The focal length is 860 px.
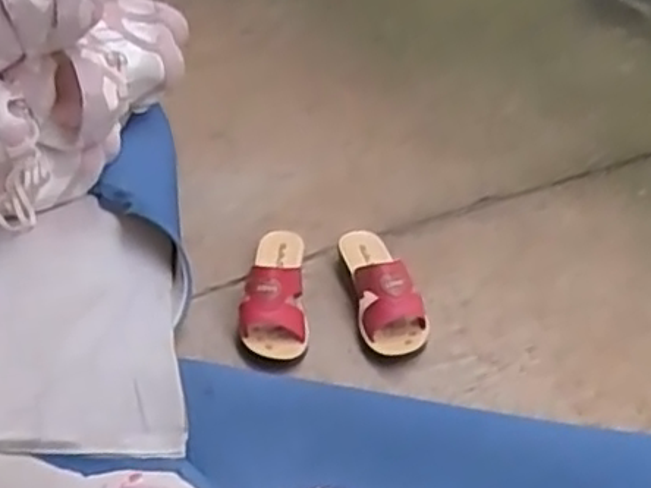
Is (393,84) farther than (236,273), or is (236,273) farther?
(393,84)

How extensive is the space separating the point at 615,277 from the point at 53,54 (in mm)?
804

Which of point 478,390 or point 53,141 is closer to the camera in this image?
point 478,390

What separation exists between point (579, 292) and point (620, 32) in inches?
32.17

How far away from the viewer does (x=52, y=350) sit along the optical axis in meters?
1.04

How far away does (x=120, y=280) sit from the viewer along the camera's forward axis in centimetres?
110.4

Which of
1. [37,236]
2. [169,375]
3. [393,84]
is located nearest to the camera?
[169,375]

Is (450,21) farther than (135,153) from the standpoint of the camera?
Yes

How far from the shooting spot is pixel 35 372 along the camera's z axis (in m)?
1.02

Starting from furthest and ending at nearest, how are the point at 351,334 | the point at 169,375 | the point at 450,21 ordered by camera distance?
the point at 450,21
the point at 351,334
the point at 169,375

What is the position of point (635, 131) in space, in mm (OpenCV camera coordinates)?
(520, -188, 1490)

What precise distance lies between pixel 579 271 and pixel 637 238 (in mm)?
124

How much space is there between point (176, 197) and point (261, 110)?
9.52 inches

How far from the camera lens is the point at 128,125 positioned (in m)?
1.28

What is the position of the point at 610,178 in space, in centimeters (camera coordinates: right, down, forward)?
(44.5, -10.2, 138.1)

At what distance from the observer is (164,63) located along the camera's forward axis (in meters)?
1.26

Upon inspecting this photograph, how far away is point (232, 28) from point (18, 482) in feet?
3.42

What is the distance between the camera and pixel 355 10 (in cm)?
177.1

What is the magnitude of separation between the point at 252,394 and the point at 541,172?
0.65 meters

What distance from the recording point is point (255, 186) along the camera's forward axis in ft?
4.34

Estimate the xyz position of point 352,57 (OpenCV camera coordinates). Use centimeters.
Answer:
(4.9, -35.0, 164.8)

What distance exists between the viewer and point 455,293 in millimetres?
1160

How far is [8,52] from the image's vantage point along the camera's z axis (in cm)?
107.7
